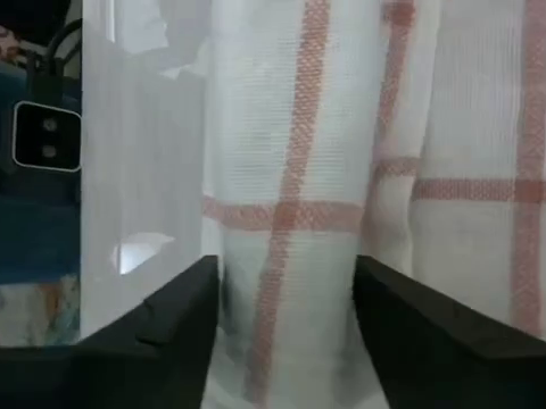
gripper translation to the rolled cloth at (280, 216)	left: 0 cm, up: 2 cm, back: 1 cm
